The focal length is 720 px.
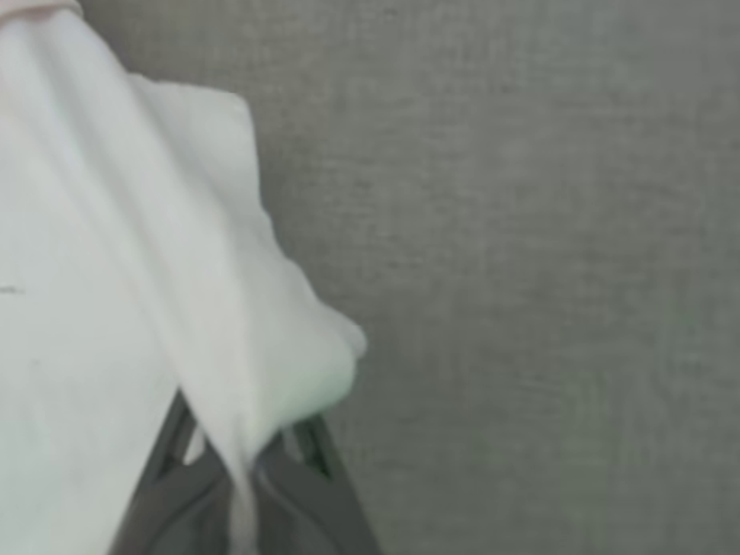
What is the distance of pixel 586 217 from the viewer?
0.621ft

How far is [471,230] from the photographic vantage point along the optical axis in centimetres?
18.5

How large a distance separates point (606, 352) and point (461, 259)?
41 mm

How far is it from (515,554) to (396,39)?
132 millimetres

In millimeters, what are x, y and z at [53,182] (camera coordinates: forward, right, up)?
(121, -57, 18)

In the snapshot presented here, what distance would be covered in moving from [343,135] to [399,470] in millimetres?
84

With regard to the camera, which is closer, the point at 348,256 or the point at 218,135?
the point at 218,135

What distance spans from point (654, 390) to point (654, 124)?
6.7 centimetres

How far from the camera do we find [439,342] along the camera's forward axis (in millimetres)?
179

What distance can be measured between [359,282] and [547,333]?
0.154 feet

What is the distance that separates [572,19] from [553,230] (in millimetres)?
57

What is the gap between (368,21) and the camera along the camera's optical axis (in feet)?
0.629

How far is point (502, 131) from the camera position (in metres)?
0.190

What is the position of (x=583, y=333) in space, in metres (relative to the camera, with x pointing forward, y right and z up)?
(0.184, 0.051, -0.014)

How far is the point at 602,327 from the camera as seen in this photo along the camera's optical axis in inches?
7.28

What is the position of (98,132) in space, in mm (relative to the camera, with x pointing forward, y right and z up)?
(119, -47, 26)

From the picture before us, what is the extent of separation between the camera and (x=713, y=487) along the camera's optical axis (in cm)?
18.2

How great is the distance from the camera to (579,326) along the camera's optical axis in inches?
7.25

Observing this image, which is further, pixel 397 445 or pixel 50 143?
pixel 397 445

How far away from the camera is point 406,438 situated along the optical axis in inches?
6.84

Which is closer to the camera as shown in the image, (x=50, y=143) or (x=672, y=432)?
(x=50, y=143)
